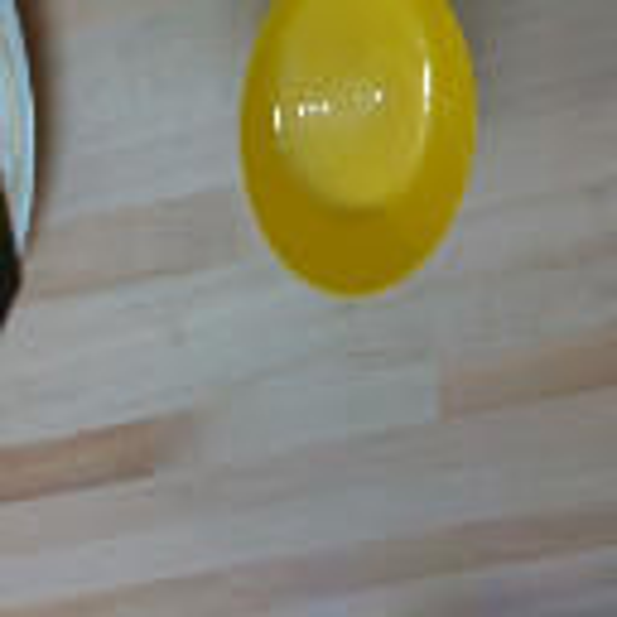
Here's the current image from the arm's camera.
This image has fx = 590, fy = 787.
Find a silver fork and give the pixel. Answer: No silver fork in this image.
